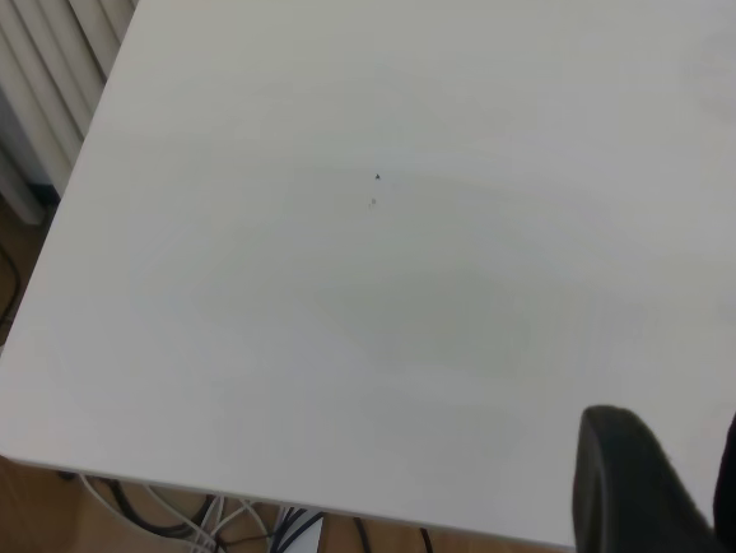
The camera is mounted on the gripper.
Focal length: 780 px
The table at <349, 288> is how far from the camera? [mm] Answer in JSON.
=> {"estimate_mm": 529}
Between the white radiator at <31, 86> and the spot at pixel <256, 525>, what's closest to the camera? Answer in JSON.
=> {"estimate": "white radiator at <31, 86>"}
Tell me how far into the scene the spot at pixel <439, 292> sits, measured from the camera. [mm] Answer in JSON.
=> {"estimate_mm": 524}
Give me the range from the camera to the spot at pixel <74, 256>. [mm] Answer in JSON.
=> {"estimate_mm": 550}
whats closer to the camera the spot at pixel <487, 372> or the spot at pixel <600, 103>
Answer in JSON.
=> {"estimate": "spot at pixel <487, 372>"}
I'd like the distance from the camera to the spot at pixel <185, 242>. [mm] Answer in JSON.
=> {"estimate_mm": 551}
